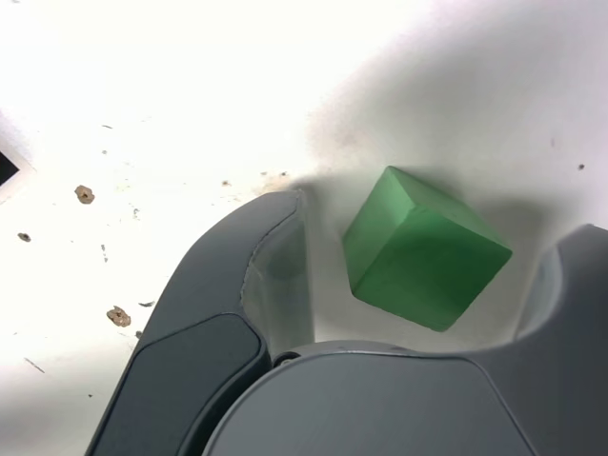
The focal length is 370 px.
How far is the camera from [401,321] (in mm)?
183

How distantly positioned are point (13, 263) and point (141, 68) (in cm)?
11.2

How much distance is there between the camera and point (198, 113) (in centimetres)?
14.0

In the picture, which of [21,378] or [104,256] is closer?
[104,256]

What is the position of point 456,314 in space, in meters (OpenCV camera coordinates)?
(0.054, 0.030, 0.130)

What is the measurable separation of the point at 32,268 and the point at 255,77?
13.7 cm

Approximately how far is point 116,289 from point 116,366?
5.2cm

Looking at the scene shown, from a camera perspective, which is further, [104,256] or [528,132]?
[104,256]

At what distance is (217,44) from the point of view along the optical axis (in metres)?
0.130

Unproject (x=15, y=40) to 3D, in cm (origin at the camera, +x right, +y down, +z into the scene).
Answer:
(-10.2, -6.6, 12.9)

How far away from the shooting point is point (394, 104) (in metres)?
0.138

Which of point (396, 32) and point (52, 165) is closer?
point (396, 32)

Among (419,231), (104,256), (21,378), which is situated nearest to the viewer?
(419,231)

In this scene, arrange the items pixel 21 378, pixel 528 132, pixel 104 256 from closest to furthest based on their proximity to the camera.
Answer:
pixel 528 132 < pixel 104 256 < pixel 21 378

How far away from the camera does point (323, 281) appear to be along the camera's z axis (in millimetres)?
173

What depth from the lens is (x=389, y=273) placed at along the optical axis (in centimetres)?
12.3

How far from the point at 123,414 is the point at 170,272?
11.6 cm

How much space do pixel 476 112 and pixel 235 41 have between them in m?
0.092

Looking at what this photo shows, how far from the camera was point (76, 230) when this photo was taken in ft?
0.532

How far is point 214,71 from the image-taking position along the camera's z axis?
0.439ft

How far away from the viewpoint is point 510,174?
5.89 inches

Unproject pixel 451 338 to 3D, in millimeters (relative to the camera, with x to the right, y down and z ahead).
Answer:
(74, 56, 188)
